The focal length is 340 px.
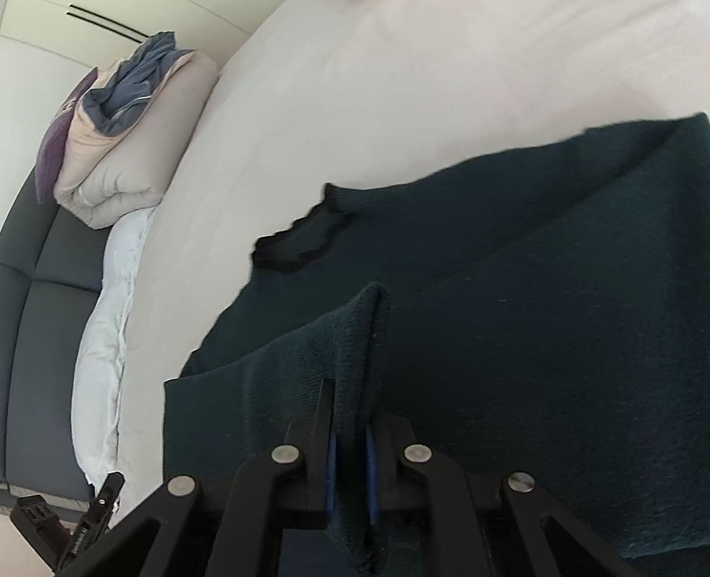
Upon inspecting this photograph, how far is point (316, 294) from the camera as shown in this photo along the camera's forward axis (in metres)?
0.232

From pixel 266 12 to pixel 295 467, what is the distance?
2324mm

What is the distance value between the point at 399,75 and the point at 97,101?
1059mm

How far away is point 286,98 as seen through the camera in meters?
0.435

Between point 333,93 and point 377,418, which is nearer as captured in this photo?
point 377,418

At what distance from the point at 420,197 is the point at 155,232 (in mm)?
902

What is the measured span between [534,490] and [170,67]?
140.0cm

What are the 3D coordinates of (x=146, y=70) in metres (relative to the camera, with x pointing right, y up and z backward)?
(-0.719, 0.774, -0.855)

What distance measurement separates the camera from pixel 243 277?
35.0 cm

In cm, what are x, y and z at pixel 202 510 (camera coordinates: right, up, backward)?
(-3.4, -4.9, -5.9)

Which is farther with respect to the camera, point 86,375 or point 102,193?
point 102,193

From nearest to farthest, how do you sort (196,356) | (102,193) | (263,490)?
(263,490) → (196,356) → (102,193)

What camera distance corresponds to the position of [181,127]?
3.238ft

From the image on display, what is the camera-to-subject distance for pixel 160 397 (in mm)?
477

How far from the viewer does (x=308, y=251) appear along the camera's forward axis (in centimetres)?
24.8

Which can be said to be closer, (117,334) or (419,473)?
(419,473)

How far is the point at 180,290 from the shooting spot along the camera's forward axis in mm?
513

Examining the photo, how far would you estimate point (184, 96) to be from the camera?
3.223 feet

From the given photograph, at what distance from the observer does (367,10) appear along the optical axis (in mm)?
364

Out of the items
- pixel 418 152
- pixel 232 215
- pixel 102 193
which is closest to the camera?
pixel 418 152

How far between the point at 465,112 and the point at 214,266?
0.353m

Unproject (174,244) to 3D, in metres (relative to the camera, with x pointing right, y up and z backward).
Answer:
(-0.373, 0.094, -0.635)

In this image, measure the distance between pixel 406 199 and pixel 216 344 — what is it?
0.228 meters
